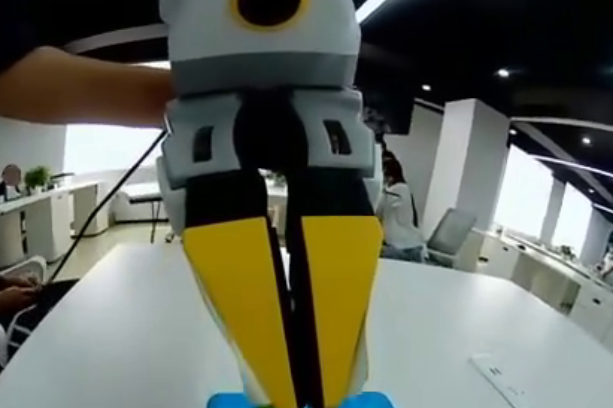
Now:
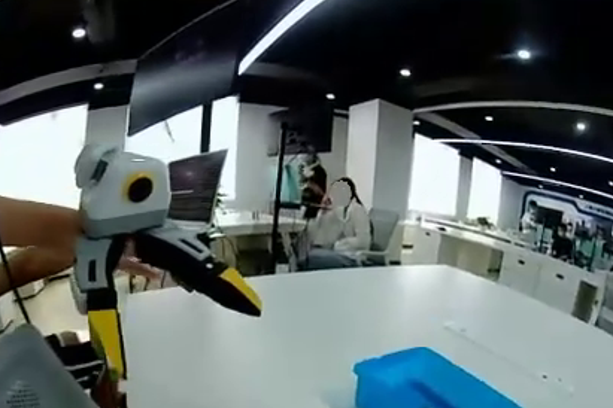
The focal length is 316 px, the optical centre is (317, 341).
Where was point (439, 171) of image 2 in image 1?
[529, 189]
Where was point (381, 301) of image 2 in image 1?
[398, 304]
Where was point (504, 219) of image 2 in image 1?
[588, 254]
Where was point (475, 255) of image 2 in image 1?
[550, 282]
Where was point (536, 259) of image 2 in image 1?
[611, 302]
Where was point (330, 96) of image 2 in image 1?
[425, 87]
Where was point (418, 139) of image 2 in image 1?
[512, 150]
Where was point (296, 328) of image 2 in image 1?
hidden
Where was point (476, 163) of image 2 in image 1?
[569, 188]
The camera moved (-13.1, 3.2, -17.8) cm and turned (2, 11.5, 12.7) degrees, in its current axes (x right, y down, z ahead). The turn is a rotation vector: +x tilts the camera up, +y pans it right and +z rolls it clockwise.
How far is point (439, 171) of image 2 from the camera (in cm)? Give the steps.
Match in image 1: (529, 189)
Lens distortion: too large to triangulate
Depth ≈ 477.8 cm
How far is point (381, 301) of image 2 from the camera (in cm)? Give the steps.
Match in image 1: (398, 304)
Lens distortion: small
With the camera's turn undone = (398, 304) rotated by (-2, -11.5, -12.7) degrees = (325, 306)
Parallax in x = 325 - 381 = -56 px
Pixels from centre = 325 - 317 = 8 px
Depth = (focal length * move right - pixels from centre * move ahead) / parallax = (316 * (-13.1) - 8 * (-17.8)) / (-56) = (-4139.6 - (-142.4)) / (-56) = -3997.2 / (-56) = 71.4 cm
